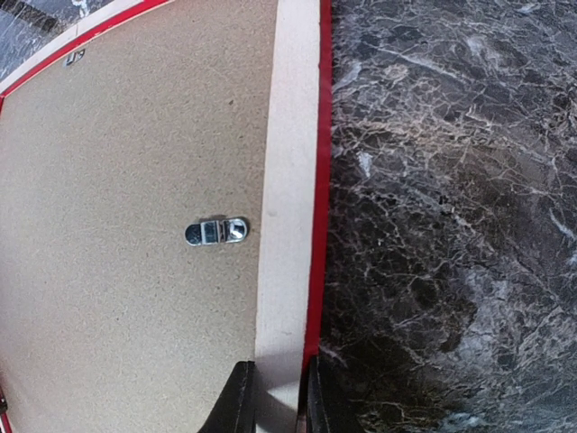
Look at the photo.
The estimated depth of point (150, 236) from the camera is 11.1 cm.
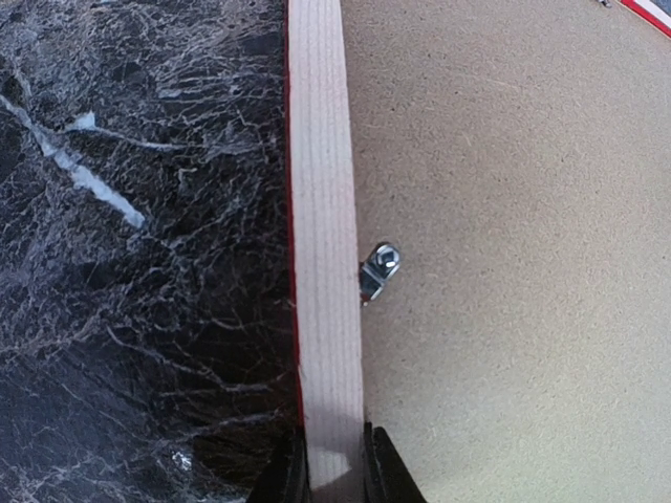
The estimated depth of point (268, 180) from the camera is 10.4 cm.
